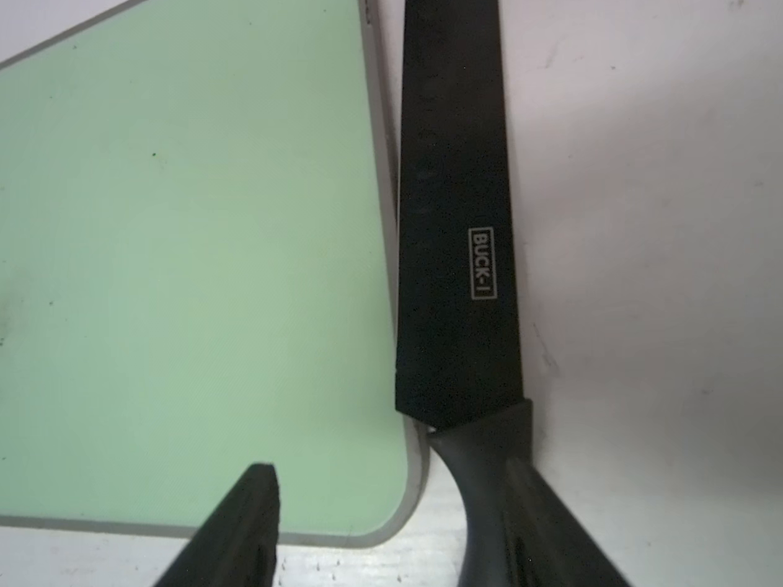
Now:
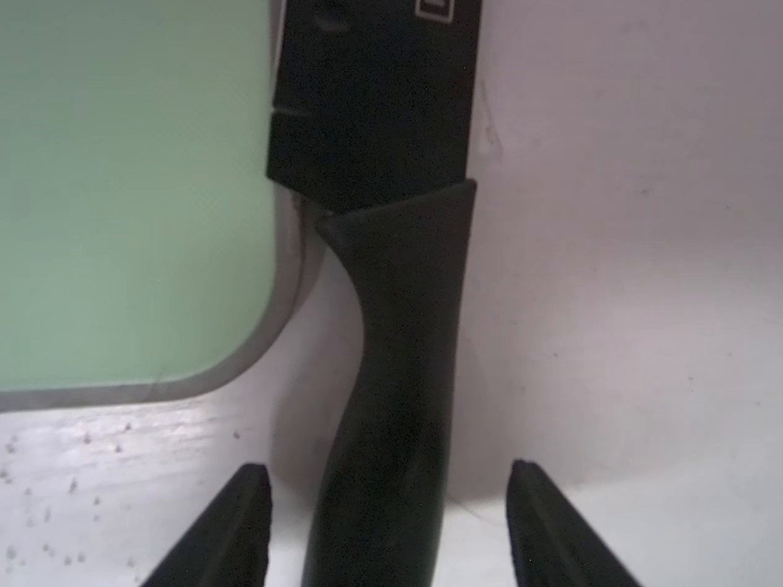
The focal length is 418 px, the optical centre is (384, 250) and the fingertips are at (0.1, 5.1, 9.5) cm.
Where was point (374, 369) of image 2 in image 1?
[474, 531]
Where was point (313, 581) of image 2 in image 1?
out of view
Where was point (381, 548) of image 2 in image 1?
out of view
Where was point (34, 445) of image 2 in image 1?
[293, 567]
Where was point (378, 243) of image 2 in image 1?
[468, 448]
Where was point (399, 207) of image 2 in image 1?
[474, 427]
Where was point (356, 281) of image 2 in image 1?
[455, 475]
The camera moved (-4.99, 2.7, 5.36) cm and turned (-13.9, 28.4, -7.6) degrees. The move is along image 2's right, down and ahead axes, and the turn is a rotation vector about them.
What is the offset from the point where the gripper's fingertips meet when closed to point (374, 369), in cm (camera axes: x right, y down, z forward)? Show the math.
In image 1: (474, 531)
Lens distortion: small
With the camera's turn undone = (474, 531) rotated by (13.9, -28.4, 7.6) degrees = (234, 403)
Parallax in x = 234 - 374 = -140 px
Pixels from centre = 234 - 384 = -150 px
Depth = (focal length * move right - pixels from centre * move ahead) / parallax = (418 * (-4.99) - (-150) * 5.36) / (-140) = (-2085.82 - (-804)) / (-140) = -1281.82 / (-140) = 9.2 cm
Right of the camera = (x - centre x) * depth / focal length = (374 - 384) * 9.2 / 418 = -0.2 cm
Down from the camera = (y - centre y) * depth / focal length = (369 - 250) * 9.2 / 418 = 2.6 cm
From the fingertips = (right, down, depth) - fingertips = (-0.2, 2.6, 9.2) - (0.1, 5.1, 9.5) = (-0.3, -2.5, -0.3) cm
Between the fingers? no
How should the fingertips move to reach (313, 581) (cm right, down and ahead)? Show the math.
In image 1: out of view, so can't triangulate
Depth by eye ~ 9.6 cm
Right of the camera ~ -1.6 cm
Down from the camera ~ 7.1 cm
From the fingertips = (right, down, depth) - fingertips = (-1.6, 7.1, 9.6) - (0.1, 5.1, 9.5) = (-1.7, 2.0, 0.1) cm
Between the fingers? no
